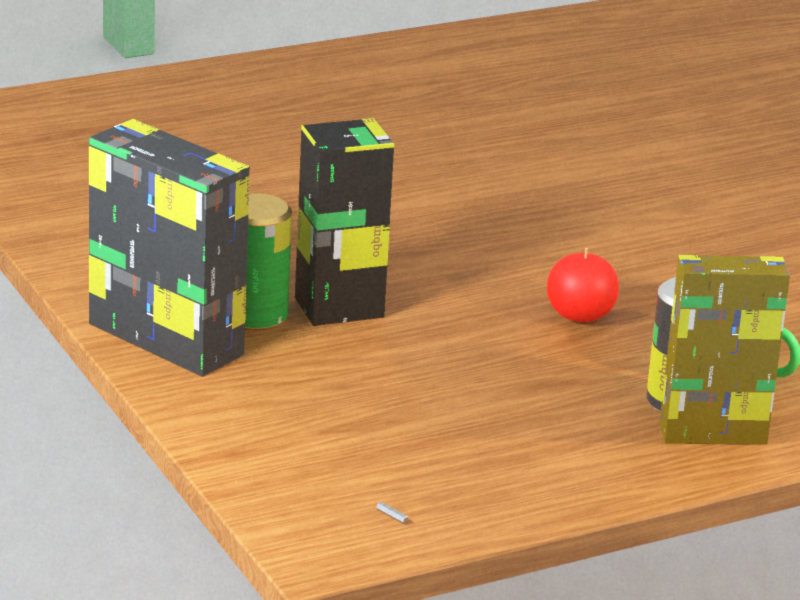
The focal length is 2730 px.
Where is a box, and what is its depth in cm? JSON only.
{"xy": [723, 349], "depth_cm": 250.0}
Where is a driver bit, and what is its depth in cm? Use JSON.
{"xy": [392, 513], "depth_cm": 240.2}
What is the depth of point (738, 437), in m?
2.546
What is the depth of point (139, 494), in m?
4.032
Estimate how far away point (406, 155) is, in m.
3.076
